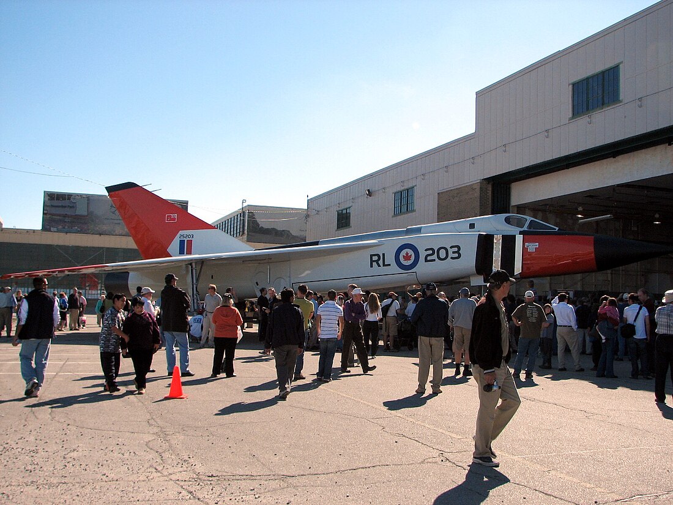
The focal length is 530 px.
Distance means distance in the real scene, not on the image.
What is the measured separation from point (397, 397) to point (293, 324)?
1884mm

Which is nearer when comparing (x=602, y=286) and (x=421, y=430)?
(x=421, y=430)

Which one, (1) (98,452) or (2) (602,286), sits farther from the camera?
(2) (602,286)

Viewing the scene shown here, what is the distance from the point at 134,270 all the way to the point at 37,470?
1680 centimetres

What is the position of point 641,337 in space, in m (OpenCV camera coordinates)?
(5.89, 1.64, 10.21)

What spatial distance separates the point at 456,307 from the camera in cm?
932

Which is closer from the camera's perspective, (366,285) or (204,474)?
(204,474)

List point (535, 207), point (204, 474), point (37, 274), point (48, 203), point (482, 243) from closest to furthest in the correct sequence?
point (204, 474)
point (482, 243)
point (37, 274)
point (535, 207)
point (48, 203)

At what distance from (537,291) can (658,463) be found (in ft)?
67.3

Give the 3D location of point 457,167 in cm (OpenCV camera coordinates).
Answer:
(559, -393, 2445)

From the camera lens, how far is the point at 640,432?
5.99 meters

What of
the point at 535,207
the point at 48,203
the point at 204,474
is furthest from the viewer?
the point at 48,203

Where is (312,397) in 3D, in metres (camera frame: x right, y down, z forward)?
(-0.35, 2.11, 7.69)

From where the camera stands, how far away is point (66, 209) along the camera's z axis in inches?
2056

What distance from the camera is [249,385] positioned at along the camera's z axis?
864 cm

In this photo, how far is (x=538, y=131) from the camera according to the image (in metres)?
20.4

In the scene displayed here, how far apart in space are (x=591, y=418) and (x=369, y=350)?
8.44 metres

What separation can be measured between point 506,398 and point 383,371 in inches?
230

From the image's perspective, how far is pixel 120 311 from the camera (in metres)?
8.48

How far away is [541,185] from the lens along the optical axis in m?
21.5

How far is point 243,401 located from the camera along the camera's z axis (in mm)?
7305

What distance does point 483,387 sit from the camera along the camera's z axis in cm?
482

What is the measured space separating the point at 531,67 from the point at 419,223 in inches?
358
